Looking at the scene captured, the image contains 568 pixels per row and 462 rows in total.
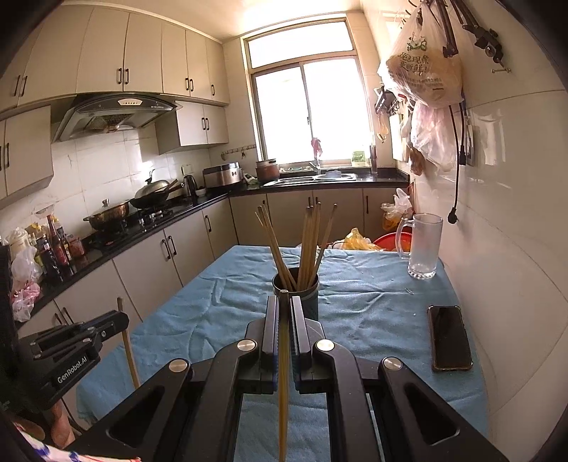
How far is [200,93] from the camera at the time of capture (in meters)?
1.508

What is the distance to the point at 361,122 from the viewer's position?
1.715 m

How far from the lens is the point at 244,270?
627 millimetres

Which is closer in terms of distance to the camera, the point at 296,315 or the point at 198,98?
the point at 296,315

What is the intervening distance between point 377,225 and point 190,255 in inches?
52.62

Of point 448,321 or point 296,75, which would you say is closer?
point 448,321

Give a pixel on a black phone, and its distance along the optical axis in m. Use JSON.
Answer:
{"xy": [449, 337], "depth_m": 0.276}

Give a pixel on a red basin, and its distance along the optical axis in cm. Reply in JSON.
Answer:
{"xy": [390, 242], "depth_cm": 96.3}

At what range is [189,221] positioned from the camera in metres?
1.376

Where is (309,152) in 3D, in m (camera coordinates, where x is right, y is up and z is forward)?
(0.286, 0.931, 2.042)

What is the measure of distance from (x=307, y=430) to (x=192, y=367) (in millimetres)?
251

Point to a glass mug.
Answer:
[422,245]

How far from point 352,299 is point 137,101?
1.503 metres

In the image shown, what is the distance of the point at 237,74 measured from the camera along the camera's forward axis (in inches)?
69.32

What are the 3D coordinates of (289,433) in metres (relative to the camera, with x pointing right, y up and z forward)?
(0.012, -0.244, 0.206)

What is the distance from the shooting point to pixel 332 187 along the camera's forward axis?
4.857 feet

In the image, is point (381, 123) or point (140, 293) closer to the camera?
point (140, 293)

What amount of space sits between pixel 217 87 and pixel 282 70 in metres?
0.687

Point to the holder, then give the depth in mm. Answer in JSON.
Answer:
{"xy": [312, 298], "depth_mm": 359}

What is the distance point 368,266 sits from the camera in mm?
561

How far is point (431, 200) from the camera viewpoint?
2.738ft
